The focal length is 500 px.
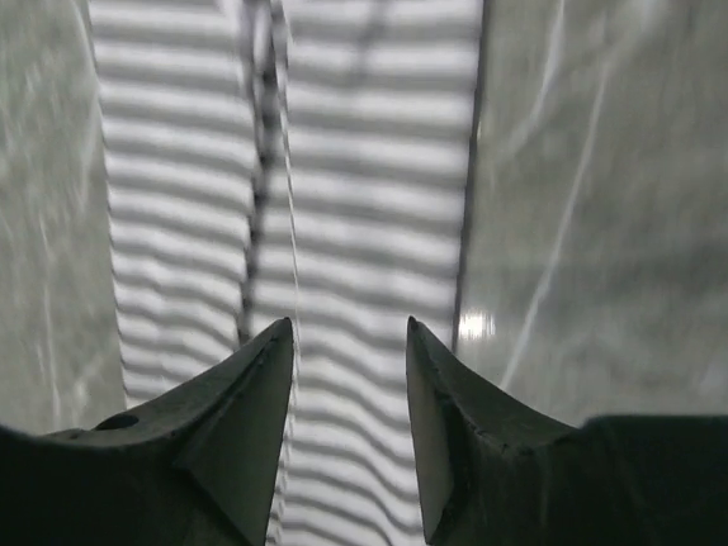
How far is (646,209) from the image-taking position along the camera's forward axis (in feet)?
0.593

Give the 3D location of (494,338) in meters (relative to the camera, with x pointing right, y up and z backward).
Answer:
(0.056, -0.029, -0.216)

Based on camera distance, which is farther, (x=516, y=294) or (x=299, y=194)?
(x=299, y=194)

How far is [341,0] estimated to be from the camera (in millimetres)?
207

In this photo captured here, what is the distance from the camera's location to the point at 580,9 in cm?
17.4

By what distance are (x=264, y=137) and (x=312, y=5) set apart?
6.2 cm

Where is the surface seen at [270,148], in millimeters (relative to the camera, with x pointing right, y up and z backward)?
(-45, 59, -238)

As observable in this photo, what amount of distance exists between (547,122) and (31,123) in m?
0.297

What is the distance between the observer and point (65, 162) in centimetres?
29.7

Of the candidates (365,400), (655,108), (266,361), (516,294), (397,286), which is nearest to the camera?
(266,361)

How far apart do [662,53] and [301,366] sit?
206mm

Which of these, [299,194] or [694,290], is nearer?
[694,290]

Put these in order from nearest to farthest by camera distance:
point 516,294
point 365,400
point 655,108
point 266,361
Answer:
point 266,361 → point 655,108 → point 516,294 → point 365,400

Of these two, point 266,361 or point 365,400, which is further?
point 365,400

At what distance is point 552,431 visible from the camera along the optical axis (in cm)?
6.9

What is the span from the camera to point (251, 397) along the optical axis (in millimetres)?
98

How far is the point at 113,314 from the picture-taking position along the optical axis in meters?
0.312

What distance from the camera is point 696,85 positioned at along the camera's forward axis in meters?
0.166

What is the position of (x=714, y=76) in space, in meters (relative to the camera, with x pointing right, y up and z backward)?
(0.117, 0.065, -0.164)

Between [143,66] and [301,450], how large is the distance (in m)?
0.221

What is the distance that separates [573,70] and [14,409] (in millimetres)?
445

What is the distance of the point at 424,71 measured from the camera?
0.201 metres

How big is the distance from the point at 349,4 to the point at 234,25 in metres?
0.060
